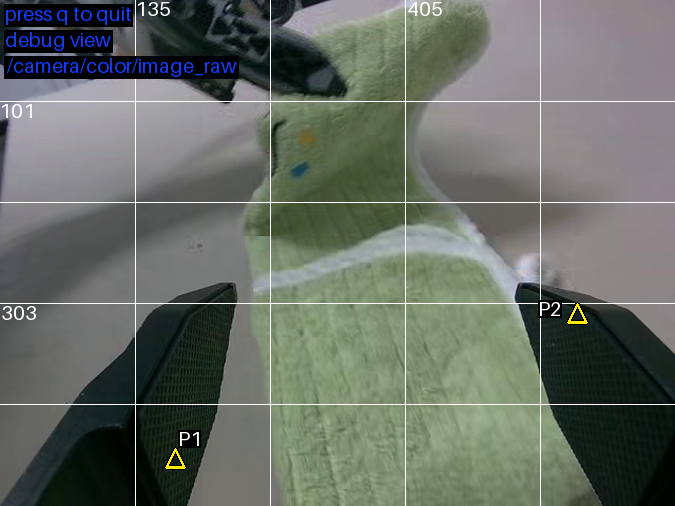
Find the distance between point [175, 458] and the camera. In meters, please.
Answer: 0.066 metres
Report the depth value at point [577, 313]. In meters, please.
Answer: 0.077 metres
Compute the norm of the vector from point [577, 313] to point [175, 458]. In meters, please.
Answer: 0.075 metres
